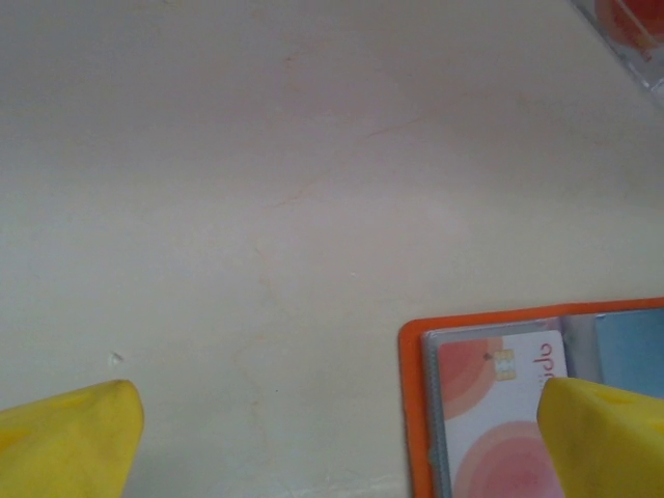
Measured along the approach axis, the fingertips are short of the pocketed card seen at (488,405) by 4.8 centimeters.
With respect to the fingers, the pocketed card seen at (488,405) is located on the right.
